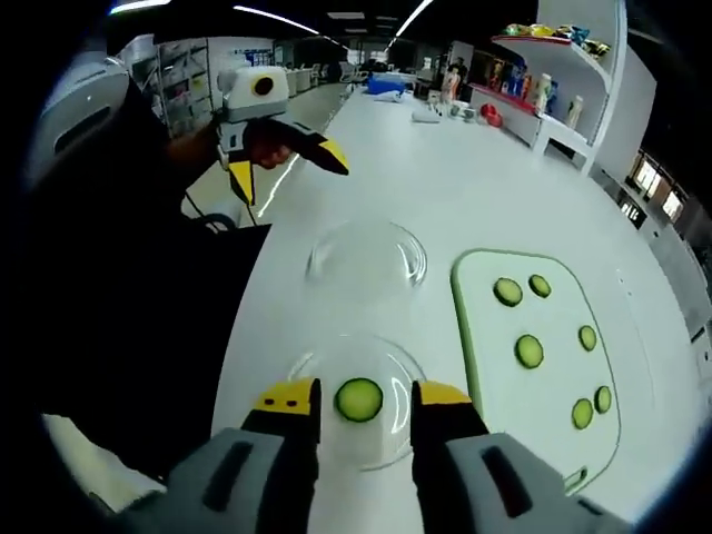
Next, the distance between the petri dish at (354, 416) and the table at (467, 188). 14.4 inches
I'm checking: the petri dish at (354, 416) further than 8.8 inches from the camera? No
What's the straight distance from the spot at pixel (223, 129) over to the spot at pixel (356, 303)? 9.5 inches
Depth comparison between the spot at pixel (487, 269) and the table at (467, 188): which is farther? The table at (467, 188)
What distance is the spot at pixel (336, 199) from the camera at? 12.0 inches
